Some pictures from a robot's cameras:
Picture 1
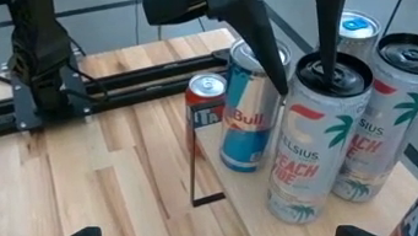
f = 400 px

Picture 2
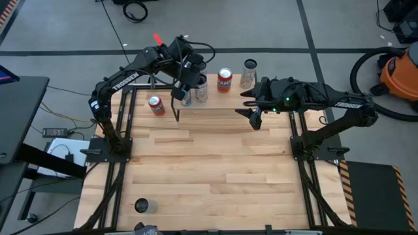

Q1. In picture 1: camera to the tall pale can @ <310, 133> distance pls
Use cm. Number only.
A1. 28.4

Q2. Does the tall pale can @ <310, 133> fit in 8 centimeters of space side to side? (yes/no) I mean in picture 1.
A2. Yes

